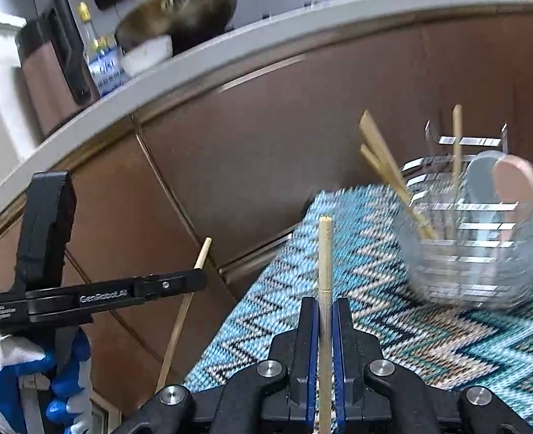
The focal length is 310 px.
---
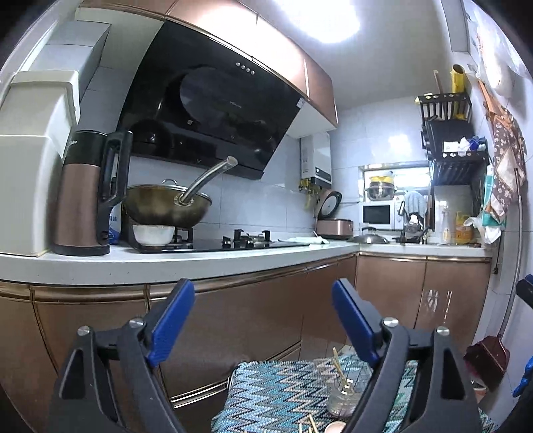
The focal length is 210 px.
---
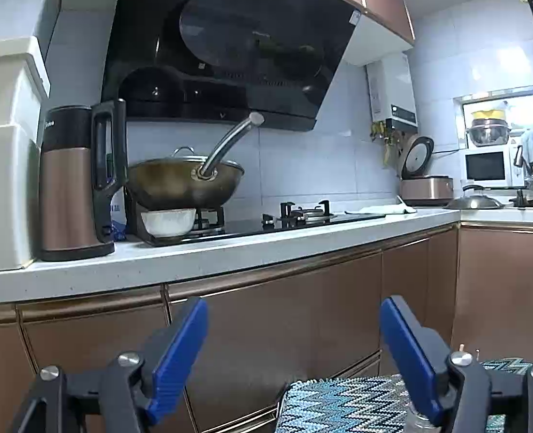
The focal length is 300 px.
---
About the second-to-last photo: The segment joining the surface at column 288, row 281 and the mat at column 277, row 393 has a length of 37 centimetres.
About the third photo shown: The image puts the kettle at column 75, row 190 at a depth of 41 centimetres.
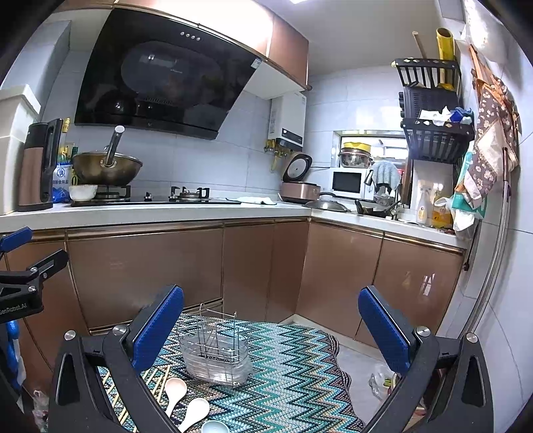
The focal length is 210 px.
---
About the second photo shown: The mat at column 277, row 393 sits 38 centimetres from the camera.
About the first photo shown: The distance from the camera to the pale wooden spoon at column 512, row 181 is 19 centimetres.
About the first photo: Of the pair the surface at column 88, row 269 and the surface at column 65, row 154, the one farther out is the surface at column 88, row 269.
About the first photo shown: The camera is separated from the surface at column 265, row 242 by 62 centimetres.
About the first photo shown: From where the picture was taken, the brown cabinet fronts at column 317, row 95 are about 52 centimetres away.
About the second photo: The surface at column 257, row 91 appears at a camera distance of 83 centimetres.
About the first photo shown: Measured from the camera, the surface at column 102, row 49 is 69 centimetres away.
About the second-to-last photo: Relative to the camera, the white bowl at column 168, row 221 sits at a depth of 53 centimetres.
